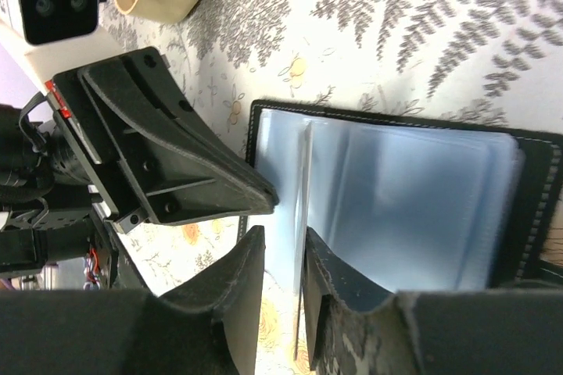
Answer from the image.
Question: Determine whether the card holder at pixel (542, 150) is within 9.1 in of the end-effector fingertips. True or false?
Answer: True

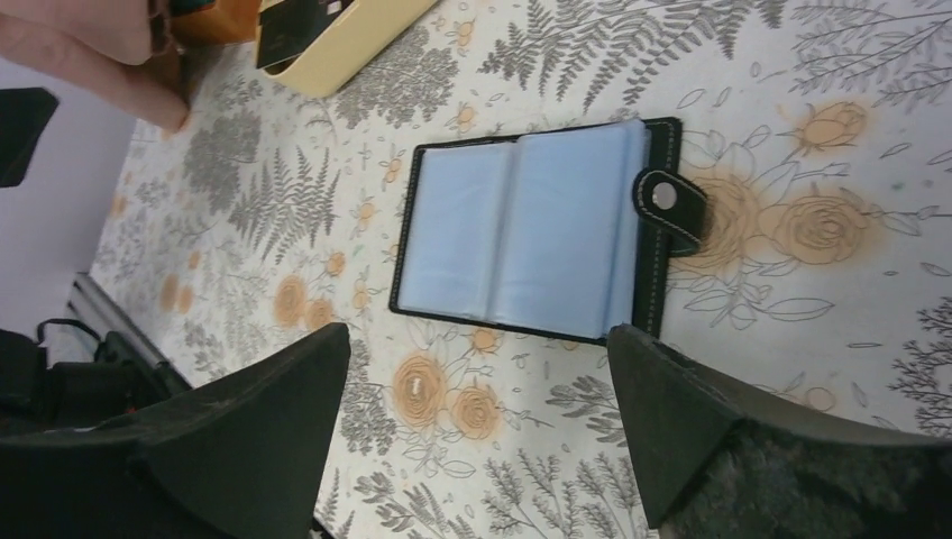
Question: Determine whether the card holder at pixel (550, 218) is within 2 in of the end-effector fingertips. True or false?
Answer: False

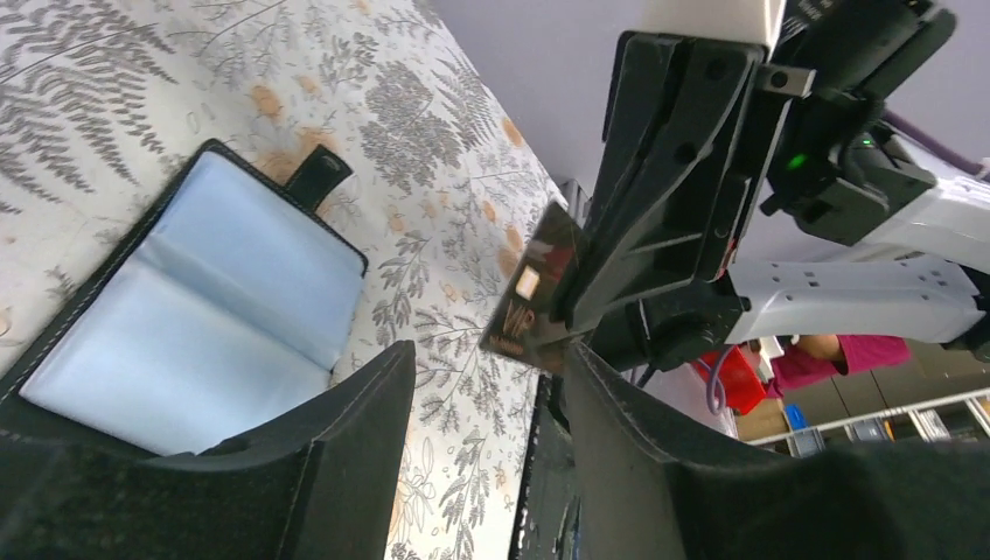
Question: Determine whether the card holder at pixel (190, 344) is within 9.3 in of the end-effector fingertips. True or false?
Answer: True

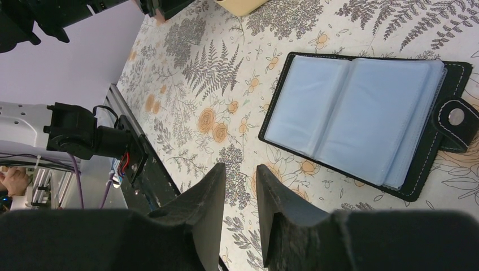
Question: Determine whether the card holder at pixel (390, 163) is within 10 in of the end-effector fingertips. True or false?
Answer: True

